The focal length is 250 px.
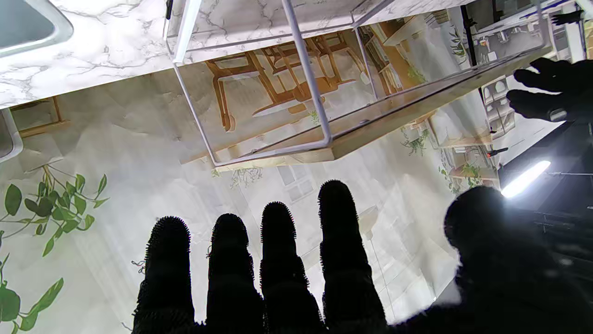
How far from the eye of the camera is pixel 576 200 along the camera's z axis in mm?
2951

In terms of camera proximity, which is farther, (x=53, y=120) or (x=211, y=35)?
(x=53, y=120)

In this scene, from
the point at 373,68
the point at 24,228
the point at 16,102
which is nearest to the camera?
the point at 16,102

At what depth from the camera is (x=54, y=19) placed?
0.718 ft

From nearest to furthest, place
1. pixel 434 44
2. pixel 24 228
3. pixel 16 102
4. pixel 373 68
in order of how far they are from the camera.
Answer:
1. pixel 16 102
2. pixel 24 228
3. pixel 373 68
4. pixel 434 44

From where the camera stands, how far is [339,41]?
2.976ft

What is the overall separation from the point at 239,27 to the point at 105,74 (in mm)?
203

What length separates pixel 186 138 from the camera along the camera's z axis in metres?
0.64

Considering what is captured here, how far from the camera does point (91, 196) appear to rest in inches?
21.45

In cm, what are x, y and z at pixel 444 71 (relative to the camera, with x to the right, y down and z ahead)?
(74.5, -47.8, 122.3)

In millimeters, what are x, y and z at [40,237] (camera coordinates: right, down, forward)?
(-507, 138, 504)

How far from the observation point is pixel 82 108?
560 millimetres

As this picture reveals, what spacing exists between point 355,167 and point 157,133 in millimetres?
596

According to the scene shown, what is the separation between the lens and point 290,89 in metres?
0.78

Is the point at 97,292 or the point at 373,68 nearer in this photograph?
the point at 97,292

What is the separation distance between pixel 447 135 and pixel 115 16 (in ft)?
4.14

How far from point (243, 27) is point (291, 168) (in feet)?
1.41

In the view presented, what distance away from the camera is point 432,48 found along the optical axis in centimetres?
120.9

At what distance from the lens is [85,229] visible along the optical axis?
0.53m

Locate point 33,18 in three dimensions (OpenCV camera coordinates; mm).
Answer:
(-217, -128, 209)

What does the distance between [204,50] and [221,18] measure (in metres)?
0.09

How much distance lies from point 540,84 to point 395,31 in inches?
34.09

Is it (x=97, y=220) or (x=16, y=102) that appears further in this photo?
(x=97, y=220)
